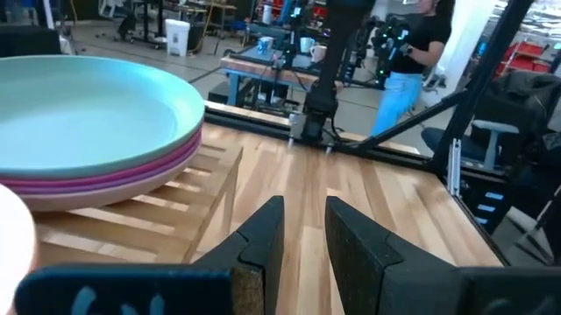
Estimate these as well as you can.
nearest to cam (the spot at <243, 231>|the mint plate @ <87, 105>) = The spot at <243, 231>.
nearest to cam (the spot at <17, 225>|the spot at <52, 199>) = The spot at <17, 225>.
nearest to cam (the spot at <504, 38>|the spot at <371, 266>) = The spot at <371, 266>.
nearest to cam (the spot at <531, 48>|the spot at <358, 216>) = The spot at <358, 216>.
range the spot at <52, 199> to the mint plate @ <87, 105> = 15.9 cm.
